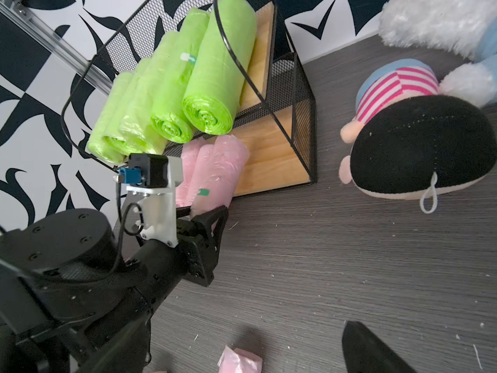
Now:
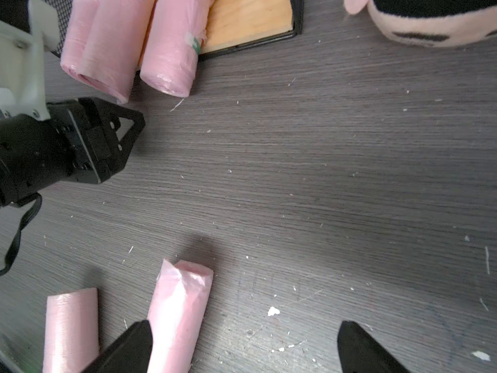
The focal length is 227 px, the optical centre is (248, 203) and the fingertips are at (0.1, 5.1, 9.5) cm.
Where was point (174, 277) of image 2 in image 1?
[234, 361]
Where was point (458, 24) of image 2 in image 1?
[405, 196]
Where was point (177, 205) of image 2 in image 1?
[233, 301]
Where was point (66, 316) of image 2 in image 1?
out of view
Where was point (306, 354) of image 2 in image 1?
out of view
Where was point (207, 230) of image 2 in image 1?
[256, 323]
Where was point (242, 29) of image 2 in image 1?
[278, 180]
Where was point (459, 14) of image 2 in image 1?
[403, 193]
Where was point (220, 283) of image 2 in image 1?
[268, 370]
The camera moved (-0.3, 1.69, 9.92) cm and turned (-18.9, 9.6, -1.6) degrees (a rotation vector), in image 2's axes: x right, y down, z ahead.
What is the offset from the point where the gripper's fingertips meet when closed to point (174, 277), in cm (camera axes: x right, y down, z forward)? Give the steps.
Same point in image 1: (234, 361)
Lens distortion: small
Without the rotation = (234, 361) rotated by (18.9, -9.6, 1.6) degrees = (197, 269)
Disparity in x = 197 − 174 = 23 px
Pixels from centre = 197 − 248 = -51 px
Depth = (focal length × move right − pixels from centre × move ahead) ÷ disparity = (227 × (-0.3) − (-51) × 9.92) ÷ 23 = (-68.1 − (-505.92)) ÷ 23 = 437.82 ÷ 23 = 19.0 cm
Right of the camera ≈ -6.2 cm
Down from the camera ≈ 5.8 cm
Offset = (right, down, depth) − fingertips = (-6.2, 5.8, 19.0) − (0.1, 5.1, 9.5) = (-6.3, 0.7, 9.5) cm
Is that point where the fingertips would close? no
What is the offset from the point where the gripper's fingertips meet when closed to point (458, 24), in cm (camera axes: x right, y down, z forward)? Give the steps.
Same point in image 1: (405, 196)
Lens distortion: small, but non-square pixels can throw off triangulation
Depth by eye ≈ 12.8 cm
Right of the camera ≈ 11.9 cm
Down from the camera ≈ -9.4 cm
Offset = (right, down, depth) − fingertips = (11.9, -9.4, 12.8) − (0.1, 5.1, 9.5) = (11.8, -14.5, 3.3) cm
Is that point where the fingertips would close? no
